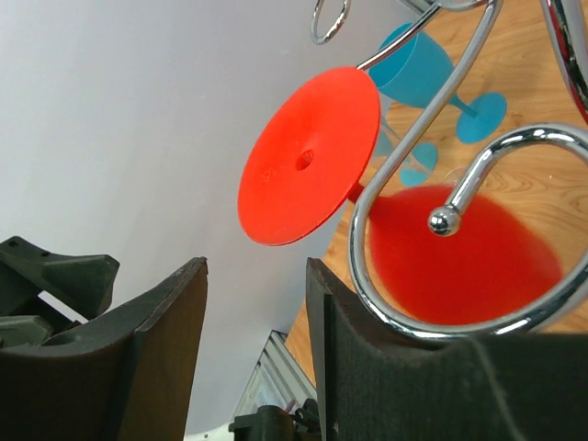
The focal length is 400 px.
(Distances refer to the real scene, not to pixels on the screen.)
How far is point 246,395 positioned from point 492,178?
629 mm

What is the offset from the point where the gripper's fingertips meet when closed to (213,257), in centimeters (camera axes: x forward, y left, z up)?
(59.4, 13.8, -5.2)

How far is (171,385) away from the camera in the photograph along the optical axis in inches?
3.59

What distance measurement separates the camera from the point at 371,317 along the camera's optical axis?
9.2cm

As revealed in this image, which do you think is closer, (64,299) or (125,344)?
(125,344)

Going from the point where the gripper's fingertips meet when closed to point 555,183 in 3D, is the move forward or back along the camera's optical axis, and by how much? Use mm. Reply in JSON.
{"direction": "forward", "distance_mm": 276}

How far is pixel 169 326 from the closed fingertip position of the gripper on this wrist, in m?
0.061

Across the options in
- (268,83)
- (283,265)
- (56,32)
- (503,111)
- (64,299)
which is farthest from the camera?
(283,265)

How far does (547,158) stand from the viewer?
44.3 centimetres

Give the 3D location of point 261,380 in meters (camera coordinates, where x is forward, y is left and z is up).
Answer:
(0.787, 0.066, -0.320)

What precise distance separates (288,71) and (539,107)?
41.3 cm

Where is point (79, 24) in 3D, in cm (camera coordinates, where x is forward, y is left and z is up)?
(58.3, 33.1, 30.2)

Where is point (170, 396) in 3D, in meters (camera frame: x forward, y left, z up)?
(0.090, 0.029, -0.041)

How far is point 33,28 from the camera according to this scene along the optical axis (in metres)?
0.562

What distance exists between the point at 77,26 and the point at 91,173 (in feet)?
0.744

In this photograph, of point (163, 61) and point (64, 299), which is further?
point (163, 61)

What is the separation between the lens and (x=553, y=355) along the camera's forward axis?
0.113 feet

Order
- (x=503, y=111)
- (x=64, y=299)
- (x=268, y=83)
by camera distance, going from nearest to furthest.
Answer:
(x=64, y=299) < (x=503, y=111) < (x=268, y=83)

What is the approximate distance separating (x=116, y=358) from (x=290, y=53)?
0.734m

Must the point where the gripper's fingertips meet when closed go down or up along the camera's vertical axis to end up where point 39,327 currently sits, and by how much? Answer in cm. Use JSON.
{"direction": "down", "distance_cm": 4.3}

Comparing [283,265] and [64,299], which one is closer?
[64,299]

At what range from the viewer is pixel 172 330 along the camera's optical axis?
0.092 metres

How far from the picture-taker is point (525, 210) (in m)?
0.443

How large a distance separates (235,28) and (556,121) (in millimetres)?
502

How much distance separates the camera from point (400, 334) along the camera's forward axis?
0.081m

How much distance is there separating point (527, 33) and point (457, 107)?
0.411 ft

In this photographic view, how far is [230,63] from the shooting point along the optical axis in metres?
0.682
